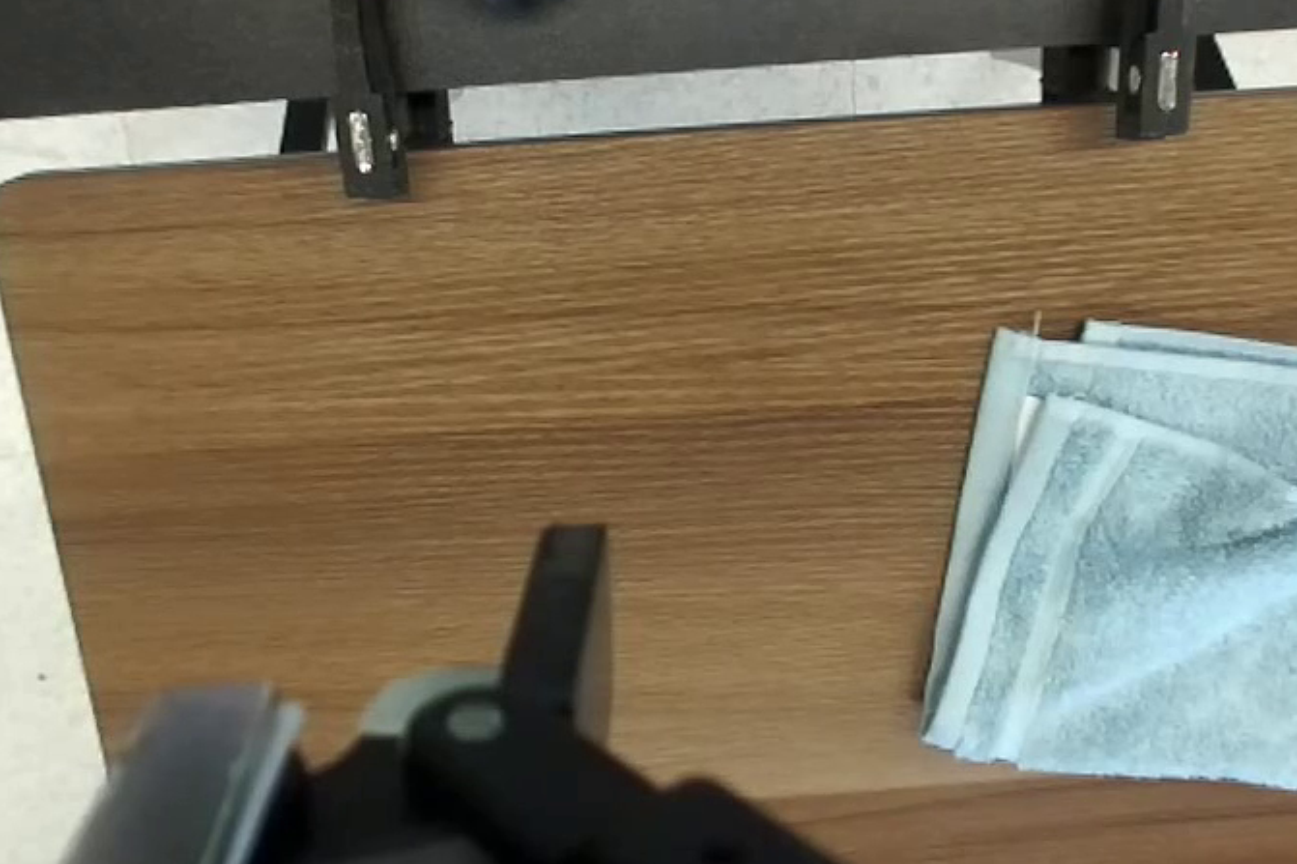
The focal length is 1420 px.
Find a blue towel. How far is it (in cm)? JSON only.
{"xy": [1189, 592], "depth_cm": 54.4}
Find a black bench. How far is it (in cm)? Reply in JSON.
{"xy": [764, 8], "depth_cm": 48.8}
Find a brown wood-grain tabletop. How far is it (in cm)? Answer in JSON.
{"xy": [453, 360], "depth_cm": 52.4}
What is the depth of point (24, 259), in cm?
51.0
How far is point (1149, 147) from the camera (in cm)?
51.1
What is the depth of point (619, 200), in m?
0.509
